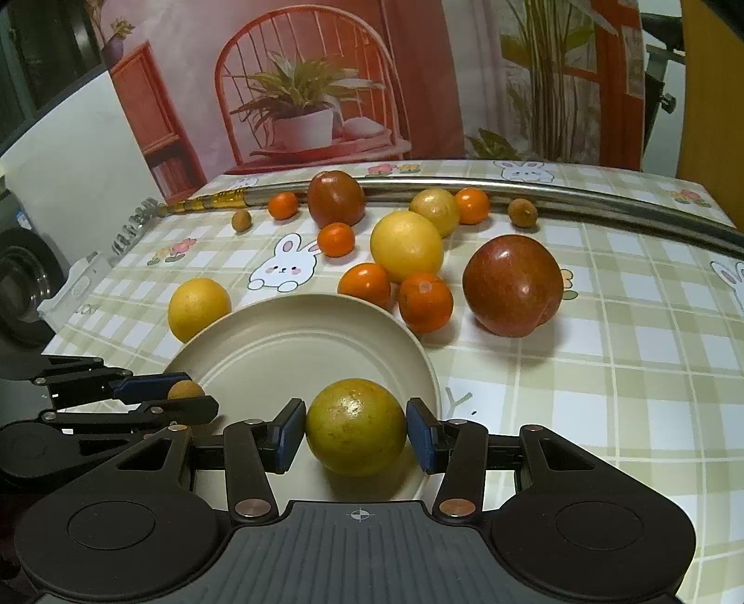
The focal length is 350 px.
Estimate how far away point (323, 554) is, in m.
0.047
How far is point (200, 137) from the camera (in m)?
0.699
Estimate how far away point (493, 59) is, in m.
0.444
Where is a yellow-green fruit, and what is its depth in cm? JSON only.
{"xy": [435, 204], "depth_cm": 27.9}
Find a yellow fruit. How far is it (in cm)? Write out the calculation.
Pixel: (404, 242)
Endpoints: (371, 253), (439, 236)
Size in the image = √((439 - 371)² + (253 - 236)²) = 70 px
Actual size ≈ 5.1 cm
Depth = focal length · actual size / size in the image = 350 · 5.1 / 70 = 25.5 cm
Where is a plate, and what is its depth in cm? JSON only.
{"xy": [280, 349], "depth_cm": 24.1}
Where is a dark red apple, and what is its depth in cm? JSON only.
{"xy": [512, 282], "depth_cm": 17.9}
